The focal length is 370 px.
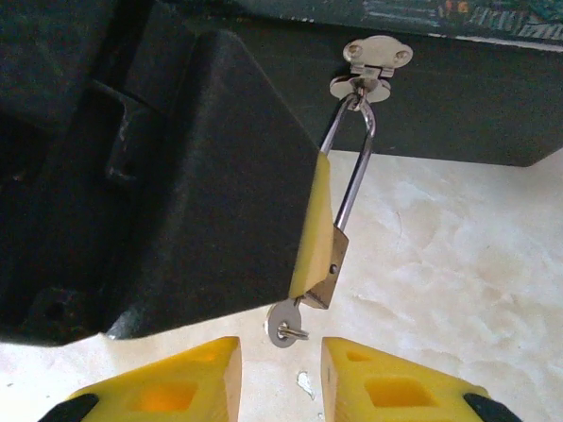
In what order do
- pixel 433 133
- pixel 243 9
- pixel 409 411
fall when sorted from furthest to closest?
1. pixel 433 133
2. pixel 243 9
3. pixel 409 411

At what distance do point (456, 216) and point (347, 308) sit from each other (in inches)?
3.01

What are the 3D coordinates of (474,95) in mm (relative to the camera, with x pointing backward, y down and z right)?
(-146, -45, 76)

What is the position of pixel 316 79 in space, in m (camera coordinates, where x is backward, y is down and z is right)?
(-0.142, -0.050, 0.013)

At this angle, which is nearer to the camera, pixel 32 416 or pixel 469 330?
pixel 32 416

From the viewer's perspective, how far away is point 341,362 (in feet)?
0.249

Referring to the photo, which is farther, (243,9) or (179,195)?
(243,9)

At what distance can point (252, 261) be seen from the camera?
7.3 centimetres

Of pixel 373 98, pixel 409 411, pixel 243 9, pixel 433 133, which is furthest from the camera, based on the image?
pixel 433 133

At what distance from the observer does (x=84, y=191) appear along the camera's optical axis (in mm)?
60

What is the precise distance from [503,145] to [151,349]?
0.192 m

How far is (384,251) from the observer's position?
0.184m

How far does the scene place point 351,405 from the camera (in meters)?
0.061

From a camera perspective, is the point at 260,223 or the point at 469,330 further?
the point at 469,330

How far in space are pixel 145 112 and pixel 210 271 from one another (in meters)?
0.030

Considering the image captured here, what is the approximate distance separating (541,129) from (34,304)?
0.651 feet

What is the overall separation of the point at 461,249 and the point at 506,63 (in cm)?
9.4

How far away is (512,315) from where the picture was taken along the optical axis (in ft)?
0.591

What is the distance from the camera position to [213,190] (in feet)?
0.220

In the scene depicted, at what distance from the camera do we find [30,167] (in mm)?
53

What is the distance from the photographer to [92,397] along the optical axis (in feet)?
0.204

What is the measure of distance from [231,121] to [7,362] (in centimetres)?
15.7

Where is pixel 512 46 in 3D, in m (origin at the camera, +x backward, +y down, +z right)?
(-0.121, -0.054, 0.076)
